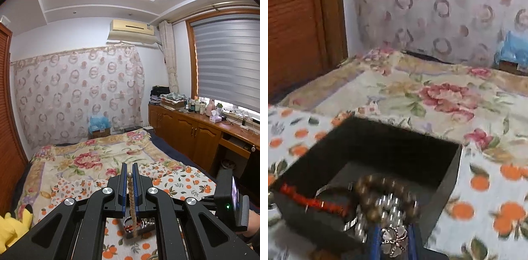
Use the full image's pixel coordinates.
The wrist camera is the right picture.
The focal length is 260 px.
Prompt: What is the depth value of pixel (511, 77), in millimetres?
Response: 1216 mm

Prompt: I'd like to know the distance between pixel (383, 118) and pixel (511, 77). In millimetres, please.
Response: 756 mm

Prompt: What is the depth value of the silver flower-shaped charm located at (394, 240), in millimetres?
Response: 124 mm

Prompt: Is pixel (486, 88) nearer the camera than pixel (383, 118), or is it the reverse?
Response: pixel (383, 118)

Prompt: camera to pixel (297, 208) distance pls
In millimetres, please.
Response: 180 mm

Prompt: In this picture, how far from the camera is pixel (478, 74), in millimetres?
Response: 1263 mm

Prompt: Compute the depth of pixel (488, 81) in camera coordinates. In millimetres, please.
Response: 1206 mm

